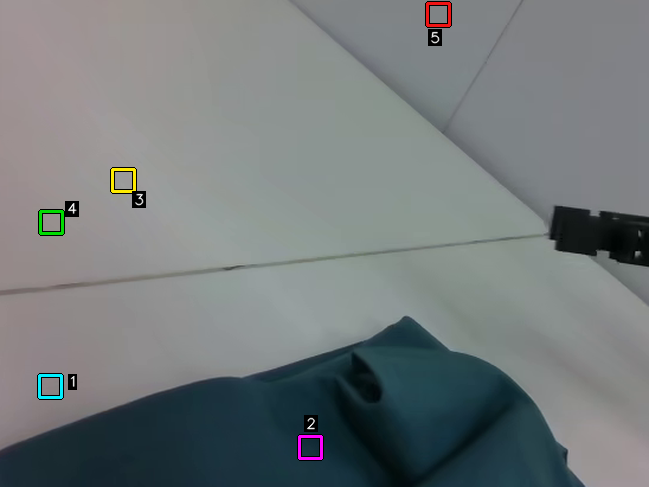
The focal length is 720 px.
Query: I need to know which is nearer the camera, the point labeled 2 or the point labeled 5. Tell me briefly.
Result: The point labeled 2, I think.
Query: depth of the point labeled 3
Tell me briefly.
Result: Roughly 47.1 centimetres from the viewpoint.
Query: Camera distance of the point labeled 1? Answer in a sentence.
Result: It's roughly 31.4 centimetres from the lens.
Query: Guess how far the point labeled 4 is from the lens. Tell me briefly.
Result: Maybe 40.2 centimetres.
